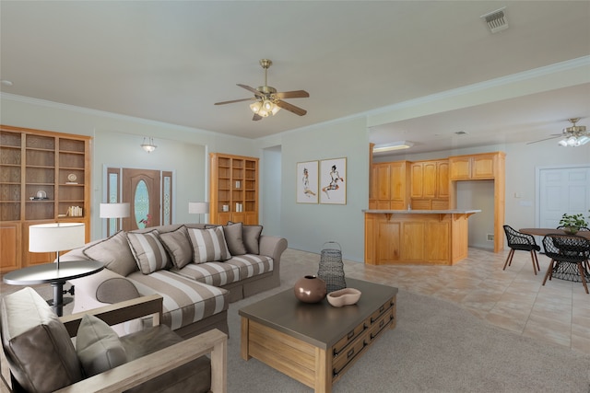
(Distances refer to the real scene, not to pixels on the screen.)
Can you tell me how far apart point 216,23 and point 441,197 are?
23.2 feet

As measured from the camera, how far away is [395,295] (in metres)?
2.65

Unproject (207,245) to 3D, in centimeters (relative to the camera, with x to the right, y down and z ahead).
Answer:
(-103, 58, 341)

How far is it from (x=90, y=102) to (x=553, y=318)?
274 inches

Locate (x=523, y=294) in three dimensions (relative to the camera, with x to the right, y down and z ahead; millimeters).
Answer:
(2956, 1266, 3717)

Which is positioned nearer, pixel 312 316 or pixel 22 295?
pixel 22 295

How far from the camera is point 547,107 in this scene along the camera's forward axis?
13.6 feet

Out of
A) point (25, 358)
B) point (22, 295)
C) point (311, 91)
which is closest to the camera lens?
point (25, 358)

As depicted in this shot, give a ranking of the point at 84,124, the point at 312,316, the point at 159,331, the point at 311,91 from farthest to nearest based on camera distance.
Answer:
the point at 84,124 → the point at 311,91 → the point at 312,316 → the point at 159,331

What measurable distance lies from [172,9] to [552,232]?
19.9 ft

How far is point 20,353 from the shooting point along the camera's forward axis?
96 centimetres

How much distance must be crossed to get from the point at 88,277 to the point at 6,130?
152 inches

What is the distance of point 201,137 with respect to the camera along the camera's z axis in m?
6.76

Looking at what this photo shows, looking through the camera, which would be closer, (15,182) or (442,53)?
(442,53)

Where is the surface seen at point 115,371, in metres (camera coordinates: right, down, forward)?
(-0.70, 0.69, 1.12)

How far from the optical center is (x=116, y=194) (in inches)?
273

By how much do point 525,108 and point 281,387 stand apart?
4865 mm

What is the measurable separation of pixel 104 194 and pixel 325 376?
22.6ft

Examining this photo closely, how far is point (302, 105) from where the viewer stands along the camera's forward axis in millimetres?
4855

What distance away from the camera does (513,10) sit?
243 centimetres

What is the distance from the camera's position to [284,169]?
6.98 meters

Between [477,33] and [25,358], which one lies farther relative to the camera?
[477,33]

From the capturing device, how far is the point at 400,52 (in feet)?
10.3
